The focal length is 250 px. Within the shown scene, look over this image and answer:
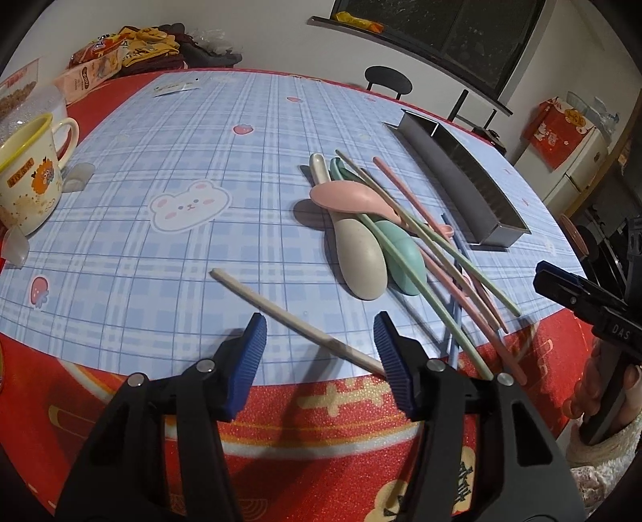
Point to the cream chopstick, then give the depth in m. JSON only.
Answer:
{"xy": [289, 317], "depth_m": 0.142}

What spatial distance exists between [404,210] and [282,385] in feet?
0.56

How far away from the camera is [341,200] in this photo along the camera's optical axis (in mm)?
181

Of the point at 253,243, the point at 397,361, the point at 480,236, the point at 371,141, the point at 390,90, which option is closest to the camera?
the point at 397,361

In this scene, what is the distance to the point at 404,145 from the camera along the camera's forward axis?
354 millimetres

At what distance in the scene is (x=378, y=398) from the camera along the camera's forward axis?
0.13m

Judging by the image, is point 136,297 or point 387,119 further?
point 387,119

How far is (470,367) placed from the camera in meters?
0.15

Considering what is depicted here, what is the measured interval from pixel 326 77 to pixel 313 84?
84.8 centimetres

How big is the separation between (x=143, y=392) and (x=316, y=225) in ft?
0.54

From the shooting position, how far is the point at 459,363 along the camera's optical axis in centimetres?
15.3

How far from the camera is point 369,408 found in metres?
0.12

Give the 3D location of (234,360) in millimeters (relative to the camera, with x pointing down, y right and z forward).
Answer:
(37, -31, 78)

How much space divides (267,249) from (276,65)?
1271 mm

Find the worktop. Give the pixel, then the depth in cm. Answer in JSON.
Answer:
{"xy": [160, 281], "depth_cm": 13.2}

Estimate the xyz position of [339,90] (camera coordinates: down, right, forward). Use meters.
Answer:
(-0.374, 0.042, 0.465)

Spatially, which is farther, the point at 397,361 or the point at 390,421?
the point at 390,421

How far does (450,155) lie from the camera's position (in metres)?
0.38

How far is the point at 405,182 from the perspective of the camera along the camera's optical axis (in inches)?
10.88
